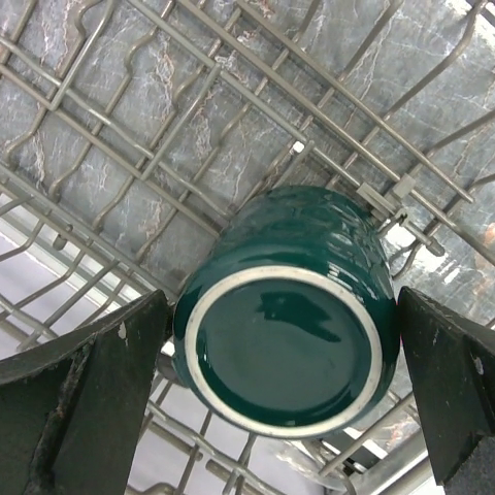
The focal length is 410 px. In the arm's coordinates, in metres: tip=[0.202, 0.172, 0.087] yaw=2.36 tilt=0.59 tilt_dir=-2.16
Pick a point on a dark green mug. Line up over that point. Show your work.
Dark green mug: pixel (286, 329)
Going straight down, the gripper lands at: (281, 299)
Offset right in the image ≈ 0.004 m
Offset up in the image ≈ -0.003 m
Image right, in the arm's axes = (cos(yaw), sin(yaw)) = (cos(2.36), sin(2.36)) = (-0.710, 0.704)
Image up, in the arm's axes = (-sin(yaw), cos(yaw)) = (-0.704, -0.710)
Move = offset right * image right + offset up * image up = 0.004 * (-0.710, 0.704) + (-0.003) * (-0.704, -0.710) = (-0.001, 0.005) m
New position = tip + move = (0.202, 0.172) + (-0.001, 0.005) = (0.201, 0.177) m
Distance to move = sqrt((-0.001)^2 + 0.005^2) = 0.005 m
Already lined up (within 0.02 m)? 0.005 < 0.02, so yes
